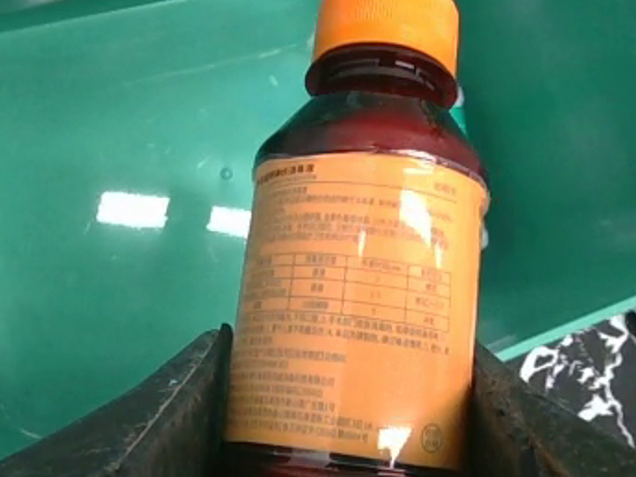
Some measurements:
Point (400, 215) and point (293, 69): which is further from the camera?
point (293, 69)
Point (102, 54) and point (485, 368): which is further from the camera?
point (102, 54)
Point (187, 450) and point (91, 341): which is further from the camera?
point (91, 341)
